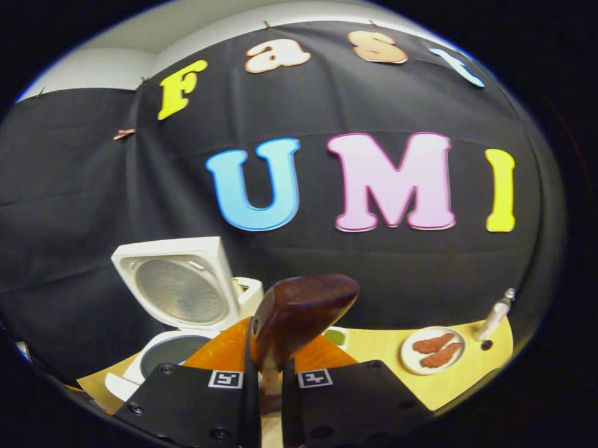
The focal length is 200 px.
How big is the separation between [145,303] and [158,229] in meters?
0.62

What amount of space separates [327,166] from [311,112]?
20.3cm

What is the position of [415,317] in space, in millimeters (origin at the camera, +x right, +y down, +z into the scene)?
(434, 364, 549)

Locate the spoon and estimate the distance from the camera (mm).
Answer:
(297,317), 60 mm

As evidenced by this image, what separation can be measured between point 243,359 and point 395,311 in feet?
2.19

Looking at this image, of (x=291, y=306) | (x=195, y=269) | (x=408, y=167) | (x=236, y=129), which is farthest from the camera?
(x=236, y=129)

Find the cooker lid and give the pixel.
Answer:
(175, 289)

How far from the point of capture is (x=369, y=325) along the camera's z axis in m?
0.60

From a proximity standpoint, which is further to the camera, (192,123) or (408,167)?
(192,123)

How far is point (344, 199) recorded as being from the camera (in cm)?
55.5

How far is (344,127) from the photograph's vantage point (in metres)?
0.51

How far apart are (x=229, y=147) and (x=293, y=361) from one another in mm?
705

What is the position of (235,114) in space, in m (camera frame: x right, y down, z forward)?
(-0.206, -0.448, 0.588)

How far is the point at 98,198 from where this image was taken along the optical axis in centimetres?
57.7

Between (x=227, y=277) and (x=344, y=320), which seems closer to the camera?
(x=227, y=277)

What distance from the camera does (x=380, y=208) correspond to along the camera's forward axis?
53.3 centimetres

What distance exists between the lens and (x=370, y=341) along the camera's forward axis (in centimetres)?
45.3

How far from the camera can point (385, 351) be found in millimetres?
396

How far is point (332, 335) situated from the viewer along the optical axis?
49.6 cm
